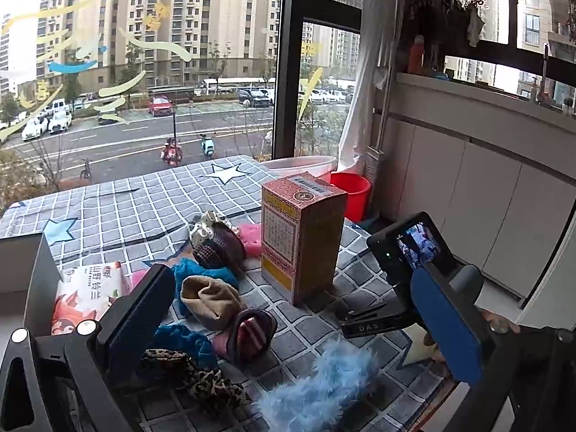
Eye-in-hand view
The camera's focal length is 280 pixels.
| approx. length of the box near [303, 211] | 17.4 cm. |
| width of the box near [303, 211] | 10.5 cm. |
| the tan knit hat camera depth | 28.6 cm. |
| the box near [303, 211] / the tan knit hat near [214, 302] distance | 14.3 cm. |
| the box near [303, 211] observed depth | 31.0 cm. |
